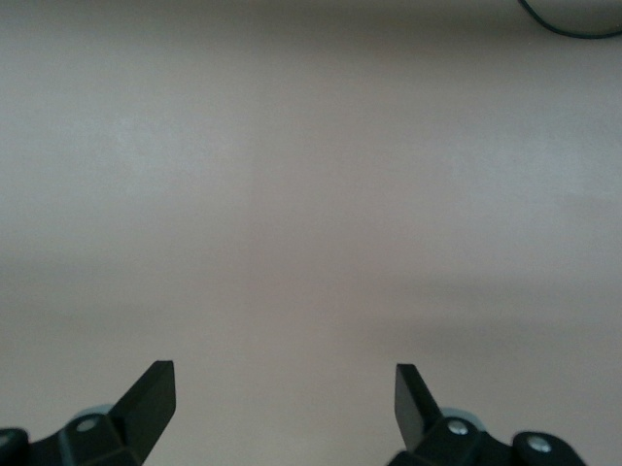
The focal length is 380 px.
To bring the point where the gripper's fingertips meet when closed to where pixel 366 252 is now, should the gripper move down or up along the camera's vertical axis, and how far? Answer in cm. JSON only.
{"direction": "up", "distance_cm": 3.2}

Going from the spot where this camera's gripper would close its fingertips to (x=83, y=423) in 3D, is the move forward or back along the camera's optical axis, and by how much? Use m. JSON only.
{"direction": "back", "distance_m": 0.059}

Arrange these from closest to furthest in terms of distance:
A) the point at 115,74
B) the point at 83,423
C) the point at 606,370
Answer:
1. the point at 83,423
2. the point at 115,74
3. the point at 606,370

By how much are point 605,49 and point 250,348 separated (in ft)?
2.216

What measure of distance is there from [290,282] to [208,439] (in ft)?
0.933

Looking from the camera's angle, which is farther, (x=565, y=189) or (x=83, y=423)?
(x=565, y=189)

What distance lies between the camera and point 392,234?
55.6cm

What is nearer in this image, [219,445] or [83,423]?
[83,423]

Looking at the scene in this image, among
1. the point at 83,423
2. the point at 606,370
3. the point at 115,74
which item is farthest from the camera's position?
the point at 606,370

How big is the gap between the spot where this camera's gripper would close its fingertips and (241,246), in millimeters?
407

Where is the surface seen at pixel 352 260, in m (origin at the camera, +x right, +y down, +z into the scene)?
(0.057, 0.039, 0.559)

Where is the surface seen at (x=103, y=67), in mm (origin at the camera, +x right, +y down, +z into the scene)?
(-300, -239, 533)

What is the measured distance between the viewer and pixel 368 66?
53.4 centimetres

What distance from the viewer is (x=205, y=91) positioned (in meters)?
0.536

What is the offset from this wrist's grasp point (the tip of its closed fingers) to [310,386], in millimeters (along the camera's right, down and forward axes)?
(6, 175, 414)

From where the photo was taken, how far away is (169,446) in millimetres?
588

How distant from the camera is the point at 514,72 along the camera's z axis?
0.535 meters

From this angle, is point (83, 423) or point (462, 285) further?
point (462, 285)

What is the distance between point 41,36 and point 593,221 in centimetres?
84.5

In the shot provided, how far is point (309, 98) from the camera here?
0.538 metres

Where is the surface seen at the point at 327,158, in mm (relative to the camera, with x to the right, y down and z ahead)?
(20, -110, 545)

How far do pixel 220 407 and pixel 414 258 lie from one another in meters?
0.377

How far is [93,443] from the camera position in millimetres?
98

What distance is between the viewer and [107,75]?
21.02 inches

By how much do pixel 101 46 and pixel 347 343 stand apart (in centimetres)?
56.1

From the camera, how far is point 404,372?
0.453ft

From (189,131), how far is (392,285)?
0.374m
